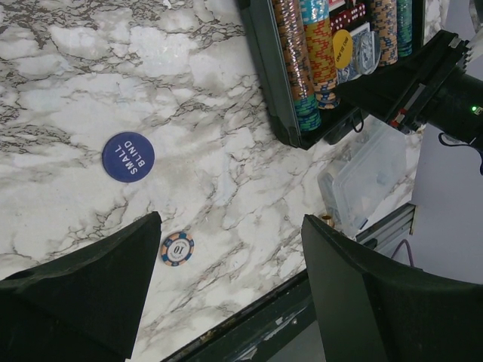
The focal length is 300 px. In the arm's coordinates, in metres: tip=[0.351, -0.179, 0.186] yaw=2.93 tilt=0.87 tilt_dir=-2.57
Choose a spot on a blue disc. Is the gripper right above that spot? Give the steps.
Blue disc: at (128, 154)
Spot straight below the gripper: (119, 164)
Gap right in the picture ≈ 0.009 m
Gap up in the picture ≈ 0.008 m
Picture right, in the arm's axes = (cos(yaw), sin(yaw)) = (cos(2.93), sin(2.93)) = (-0.978, 0.210)
Picture up, in the arm's axes = (-sin(yaw), cos(yaw)) = (-0.210, -0.978)
Move = gap right × picture right + gap up × picture up = 0.009 × (-0.978, 0.210) + 0.008 × (-0.210, -0.978) = (-0.010, -0.006) m
Goal = tip + move = (0.351, -0.179) + (-0.010, -0.006) = (0.341, -0.185) m
Length of the move = √((-0.010)² + (-0.006)²) = 0.012 m
Lined up (within 0.02 m)? 0.012 < 0.02, so yes
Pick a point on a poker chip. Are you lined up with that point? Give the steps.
Poker chip: at (178, 245)
Spot straight below the gripper: (119, 164)
Gap right in the picture ≈ 0.053 m
Gap up in the picture ≈ -0.102 m
Picture right, in the arm's axes = (cos(yaw), sin(yaw)) = (cos(2.93), sin(2.93)) = (-0.978, 0.210)
Picture up, in the arm's axes = (-sin(yaw), cos(yaw)) = (-0.210, -0.978)
Move = gap right × picture right + gap up × picture up = 0.053 × (-0.978, 0.210) + (-0.102) × (-0.210, -0.978) = (-0.030, 0.111) m
Goal = tip + move = (0.351, -0.179) + (-0.030, 0.111) = (0.321, -0.068) m
Length of the move = √((-0.030)² + 0.111²) = 0.115 m
Lined up (within 0.02 m)? 0.115 ≥ 0.02, so no
